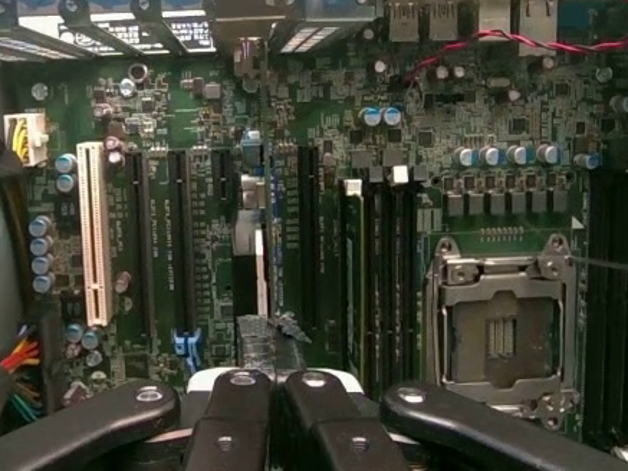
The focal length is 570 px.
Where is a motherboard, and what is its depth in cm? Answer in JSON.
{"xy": [359, 200], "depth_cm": 24.8}
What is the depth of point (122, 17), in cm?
16.3
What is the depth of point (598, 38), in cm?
26.8
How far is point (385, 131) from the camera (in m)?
0.27
